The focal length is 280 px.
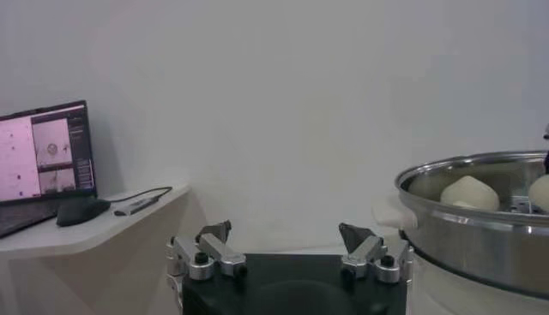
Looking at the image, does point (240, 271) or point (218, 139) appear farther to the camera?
point (218, 139)

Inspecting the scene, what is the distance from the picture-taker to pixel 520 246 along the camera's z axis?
0.228 m

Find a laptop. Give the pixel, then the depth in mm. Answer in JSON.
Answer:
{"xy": [42, 149], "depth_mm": 767}

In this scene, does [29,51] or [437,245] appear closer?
[437,245]

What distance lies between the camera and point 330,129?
2.213ft

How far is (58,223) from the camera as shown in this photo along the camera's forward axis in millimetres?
519

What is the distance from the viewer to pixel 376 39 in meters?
0.638

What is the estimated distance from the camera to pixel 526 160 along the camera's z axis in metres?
0.422

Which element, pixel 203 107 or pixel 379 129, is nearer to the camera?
pixel 379 129

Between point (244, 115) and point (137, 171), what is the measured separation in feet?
1.095

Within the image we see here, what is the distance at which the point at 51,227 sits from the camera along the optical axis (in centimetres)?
53.0

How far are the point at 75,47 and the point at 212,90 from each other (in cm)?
40.5

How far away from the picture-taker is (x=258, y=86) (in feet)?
2.256

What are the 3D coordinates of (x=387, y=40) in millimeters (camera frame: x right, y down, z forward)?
(252, -268, 635)

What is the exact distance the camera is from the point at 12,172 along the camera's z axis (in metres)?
0.790

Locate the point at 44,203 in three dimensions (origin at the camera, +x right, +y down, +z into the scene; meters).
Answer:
(-0.612, 0.118, 0.737)

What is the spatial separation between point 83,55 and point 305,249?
78.2 cm

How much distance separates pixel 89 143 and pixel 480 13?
0.982 metres
